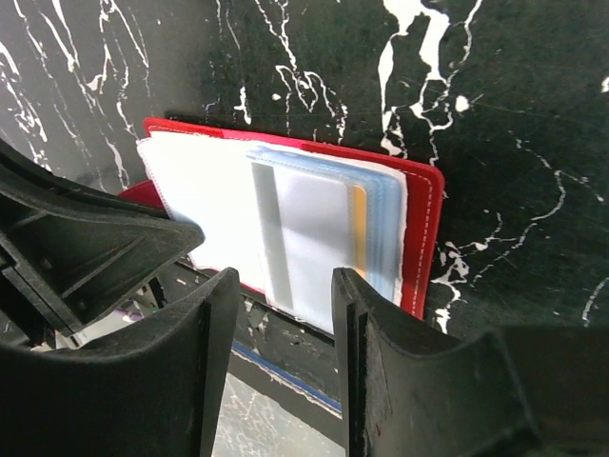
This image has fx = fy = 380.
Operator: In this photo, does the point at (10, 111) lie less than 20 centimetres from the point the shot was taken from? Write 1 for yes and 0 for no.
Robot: 0
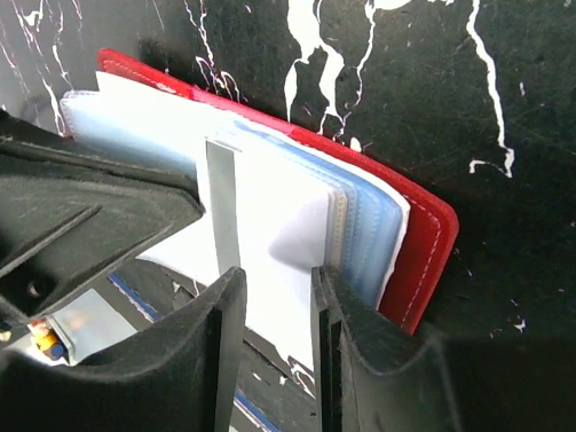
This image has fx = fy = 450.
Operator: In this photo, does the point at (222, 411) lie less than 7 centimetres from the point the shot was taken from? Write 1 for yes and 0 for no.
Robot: 0
